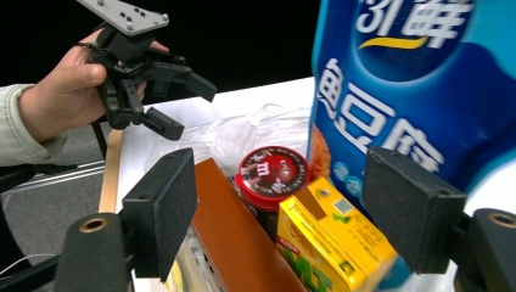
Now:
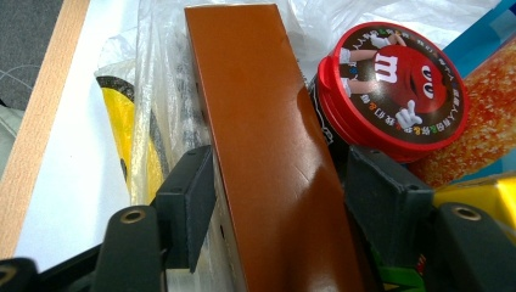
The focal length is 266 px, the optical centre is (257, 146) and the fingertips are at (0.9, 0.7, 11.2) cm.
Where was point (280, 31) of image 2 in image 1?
[216, 168]
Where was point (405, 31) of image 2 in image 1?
[271, 147]
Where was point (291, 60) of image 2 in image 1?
[224, 180]
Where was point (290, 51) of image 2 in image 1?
[222, 176]
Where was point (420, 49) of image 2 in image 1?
[279, 153]
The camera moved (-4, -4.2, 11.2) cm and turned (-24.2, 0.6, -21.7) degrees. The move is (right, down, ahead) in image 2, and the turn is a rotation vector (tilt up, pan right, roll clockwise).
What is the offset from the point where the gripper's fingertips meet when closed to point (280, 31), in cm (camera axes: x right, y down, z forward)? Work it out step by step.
In image 1: (216, 168)
Lens distortion: small
Without the rotation = (216, 168) rotated by (24.2, -0.6, 21.7) degrees = (227, 36)
Shift in x = 227 - 280 = -53 px
Pixels from centre = 227 - 257 = -30 px
Depth = (focal length * move right - pixels from centre * move ahead) / shift = (266 * (-4) - (-30) * 11.2) / (-53) = (-1064 - (-336)) / (-53) = -728 / (-53) = 13.7 cm
Right of the camera = (x - centre x) * depth / focal length = (280 - 257) * 13.7 / 266 = 1.2 cm
Down from the camera = (y - centre y) * depth / focal length = (31 - 146) * 13.7 / 266 = -5.9 cm
Offset = (right, down, depth) - fingertips = (1.2, -5.9, 13.7) - (0.9, 0.7, 11.2) = (0.3, -6.6, 2.5) cm
Is that point where the fingertips would close? no
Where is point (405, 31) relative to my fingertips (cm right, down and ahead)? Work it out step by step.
In image 1: (271, 147)
Lens distortion: small
Without the rotation = (271, 147) rotated by (24.2, -0.6, 21.7) degrees = (290, 36)
Shift in x = 290 - 405 = -115 px
Pixels from centre = 290 - 257 = 33 px
Depth = (focal length * move right - pixels from centre * move ahead) / shift = (266 * (-4) - 33 * 11.2) / (-115) = (-1064 - 369.6) / (-115) = -1433.6 / (-115) = 12.5 cm
Right of the camera = (x - centre x) * depth / focal length = (405 - 257) * 12.5 / 266 = 7.0 cm
Down from the camera = (y - centre y) * depth / focal length = (31 - 146) * 12.5 / 266 = -5.4 cm
Offset = (right, down, depth) - fingertips = (7.0, -5.4, 12.5) - (0.9, 0.7, 11.2) = (6.1, -6.1, 1.3) cm
Is that point where the fingertips would close? no
